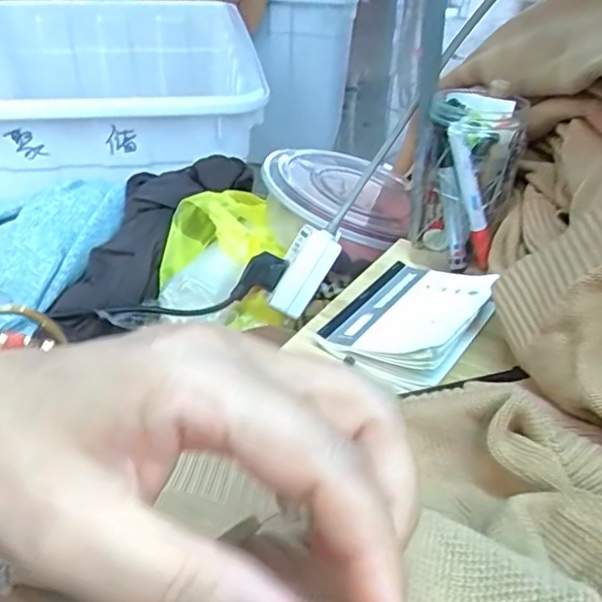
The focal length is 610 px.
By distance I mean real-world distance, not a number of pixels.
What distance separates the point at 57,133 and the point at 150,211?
512 mm

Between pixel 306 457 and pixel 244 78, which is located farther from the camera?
pixel 244 78

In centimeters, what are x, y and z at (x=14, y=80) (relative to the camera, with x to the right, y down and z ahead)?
(-83.4, -64.2, 178.4)

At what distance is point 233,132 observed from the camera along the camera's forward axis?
1.138 meters

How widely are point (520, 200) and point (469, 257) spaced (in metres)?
0.071

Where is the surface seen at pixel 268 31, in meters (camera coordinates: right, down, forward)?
(-0.112, -0.929, 2.115)

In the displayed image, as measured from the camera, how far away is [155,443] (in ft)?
0.455

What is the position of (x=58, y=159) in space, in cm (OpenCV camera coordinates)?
(-45.9, -26.8, 116.3)

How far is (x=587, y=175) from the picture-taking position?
434 millimetres

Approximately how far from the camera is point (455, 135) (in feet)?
1.650

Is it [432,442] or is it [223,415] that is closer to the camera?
[223,415]

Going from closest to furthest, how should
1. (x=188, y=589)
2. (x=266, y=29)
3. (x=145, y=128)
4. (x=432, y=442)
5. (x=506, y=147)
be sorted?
(x=188, y=589) < (x=432, y=442) < (x=506, y=147) < (x=145, y=128) < (x=266, y=29)

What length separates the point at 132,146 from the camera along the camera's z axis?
1154 millimetres

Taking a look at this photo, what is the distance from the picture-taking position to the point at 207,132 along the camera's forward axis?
1134 mm

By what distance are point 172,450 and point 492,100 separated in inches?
18.78

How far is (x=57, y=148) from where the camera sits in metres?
1.144

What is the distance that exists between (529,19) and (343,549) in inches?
24.37

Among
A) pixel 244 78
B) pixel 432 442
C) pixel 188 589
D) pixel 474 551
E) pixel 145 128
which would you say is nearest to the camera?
pixel 188 589

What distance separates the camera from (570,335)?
0.376 metres

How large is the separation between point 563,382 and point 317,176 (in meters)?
0.461

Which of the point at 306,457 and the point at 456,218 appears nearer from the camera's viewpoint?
the point at 306,457

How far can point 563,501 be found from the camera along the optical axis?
29.3cm

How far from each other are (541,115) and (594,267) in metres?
0.200
